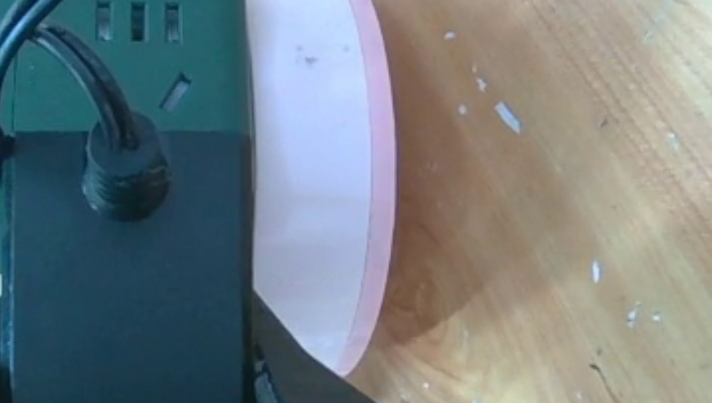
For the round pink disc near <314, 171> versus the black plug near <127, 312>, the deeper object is the round pink disc.
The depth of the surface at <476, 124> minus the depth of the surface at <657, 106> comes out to 3 cm.
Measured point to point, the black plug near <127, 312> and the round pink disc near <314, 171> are 7 cm apart.
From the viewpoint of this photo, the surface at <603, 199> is 18 cm away.
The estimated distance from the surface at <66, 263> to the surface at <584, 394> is 12 cm.
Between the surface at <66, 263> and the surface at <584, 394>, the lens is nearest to the surface at <66, 263>.
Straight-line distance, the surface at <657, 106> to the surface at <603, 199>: 2 cm.
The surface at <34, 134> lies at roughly 11 cm from the camera.
